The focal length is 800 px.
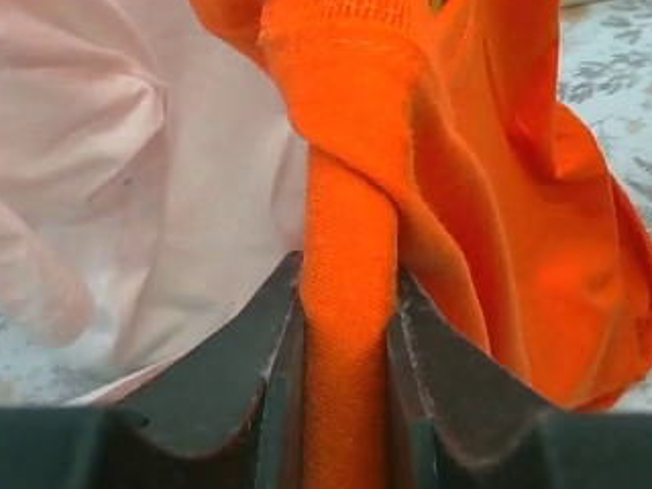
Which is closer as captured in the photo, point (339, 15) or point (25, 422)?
point (25, 422)

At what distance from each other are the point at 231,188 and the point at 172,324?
0.342ft

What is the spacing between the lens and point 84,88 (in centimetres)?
38.7

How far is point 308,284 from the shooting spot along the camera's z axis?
11.2cm

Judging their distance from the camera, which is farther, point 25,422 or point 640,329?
point 640,329

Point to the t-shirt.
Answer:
(500, 149)

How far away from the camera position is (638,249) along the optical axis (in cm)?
50.2

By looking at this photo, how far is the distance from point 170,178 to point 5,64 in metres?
0.229

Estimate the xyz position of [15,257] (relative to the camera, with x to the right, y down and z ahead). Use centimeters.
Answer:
(-14.3, 0.6, 37.5)

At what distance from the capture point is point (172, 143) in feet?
1.856

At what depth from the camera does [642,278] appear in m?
0.506

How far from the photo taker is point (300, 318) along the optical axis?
4.41 inches

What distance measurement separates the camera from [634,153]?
0.610 metres

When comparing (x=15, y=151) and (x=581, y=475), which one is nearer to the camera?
(x=581, y=475)

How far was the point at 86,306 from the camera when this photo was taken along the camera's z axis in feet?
1.425

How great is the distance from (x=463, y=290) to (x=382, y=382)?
0.034 metres

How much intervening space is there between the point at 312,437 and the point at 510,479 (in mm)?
68

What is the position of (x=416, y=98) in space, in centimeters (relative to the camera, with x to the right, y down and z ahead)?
(1.3, -2.1, 11.4)
